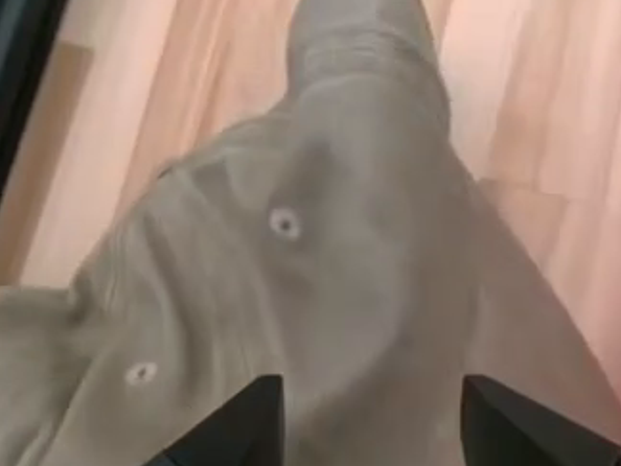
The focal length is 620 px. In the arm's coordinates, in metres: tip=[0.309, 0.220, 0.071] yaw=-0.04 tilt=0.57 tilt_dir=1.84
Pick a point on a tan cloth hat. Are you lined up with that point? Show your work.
Tan cloth hat: at (311, 261)
Where the gripper would land: (393, 410)
Offset right in the picture ≈ -0.019 m
Offset up in the picture ≈ 0.035 m
Picture right, in the arm's axes = (cos(yaw), sin(yaw)) = (cos(-0.04), sin(-0.04)) = (0.999, -0.040)
Picture up, in the arm's axes = (-sin(yaw), cos(yaw)) = (0.040, 0.999)
Move = offset right · picture right + offset up · picture up = -0.019 · (0.999, -0.040) + 0.035 · (0.040, 0.999) = (-0.018, 0.036) m
Goal = tip + move = (0.309, 0.220) + (-0.018, 0.036) = (0.291, 0.256) m
Distance to move = √((-0.018)² + 0.036²) = 0.040 m
Lined up (within 0.02 m)? 0.040 ≥ 0.02, so no
